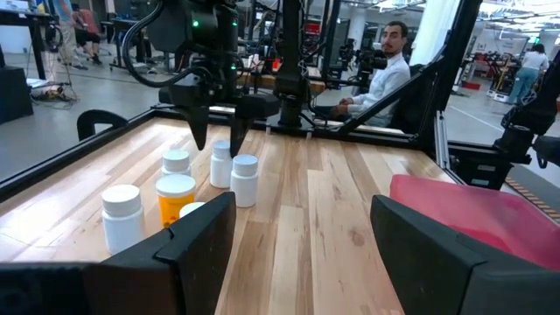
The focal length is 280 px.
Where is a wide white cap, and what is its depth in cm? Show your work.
Position in the image: (246, 161)
Opposite edges: (233, 164), (257, 164)
Size in the image = 257 - 233 = 24 px
True size ≈ 3.5 cm
Depth = focal length × true size / size in the image = 280 × 3.5 / 24 = 40.8 cm
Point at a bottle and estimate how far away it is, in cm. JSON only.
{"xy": [123, 210], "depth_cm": 28.9}
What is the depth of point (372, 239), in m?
0.388
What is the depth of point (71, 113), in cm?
317.6
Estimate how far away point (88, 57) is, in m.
4.247
